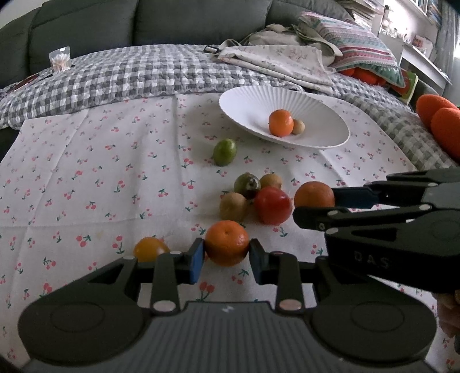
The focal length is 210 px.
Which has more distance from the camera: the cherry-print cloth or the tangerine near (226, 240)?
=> the cherry-print cloth
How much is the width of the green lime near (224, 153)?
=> 0.028 metres
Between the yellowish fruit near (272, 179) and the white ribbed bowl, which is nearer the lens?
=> the yellowish fruit
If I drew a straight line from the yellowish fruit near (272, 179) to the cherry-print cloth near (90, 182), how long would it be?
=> 0.220 metres
